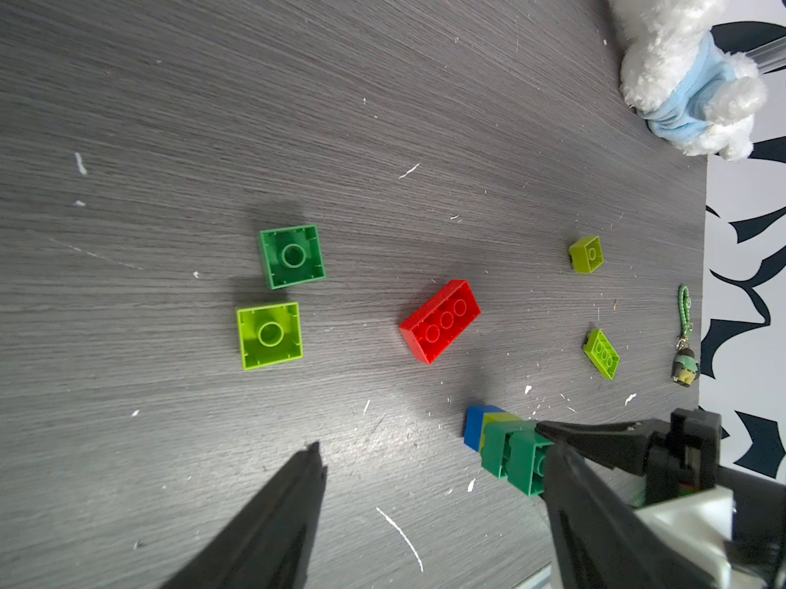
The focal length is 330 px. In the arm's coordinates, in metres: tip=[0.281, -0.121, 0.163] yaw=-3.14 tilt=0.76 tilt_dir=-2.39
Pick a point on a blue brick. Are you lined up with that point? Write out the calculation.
Blue brick: at (476, 412)
Where the gripper would land if it went straight down: (298, 369)
Offset right in the image ≈ 0.147 m
Offset up in the image ≈ -0.051 m
Image right, in the arm's axes = (cos(yaw), sin(yaw)) = (cos(-3.14), sin(-3.14)) = (-1.000, -0.002)
Image up, in the arm's axes = (-sin(yaw), cos(yaw)) = (0.002, -1.000)
Move = offset right × image right + offset up × image up = 0.147 × (-1.000, -0.002) + (-0.051) × (0.002, -1.000) = (-0.147, 0.051) m
New position = tip + move = (0.281, -0.121) + (-0.147, 0.051) = (0.134, -0.070) m
Length of the move = √((-0.147)² + 0.051²) = 0.156 m
Lined up (within 0.02 m)? 0.156 ≥ 0.02, so no
